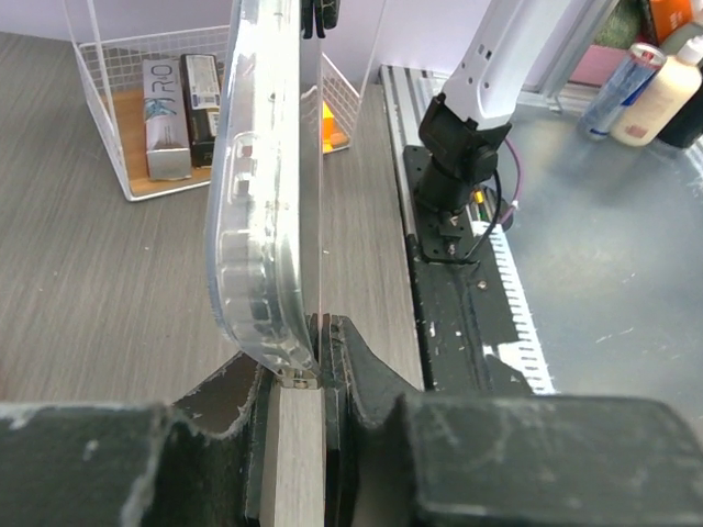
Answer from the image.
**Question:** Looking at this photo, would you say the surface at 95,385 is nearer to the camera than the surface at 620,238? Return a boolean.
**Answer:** True

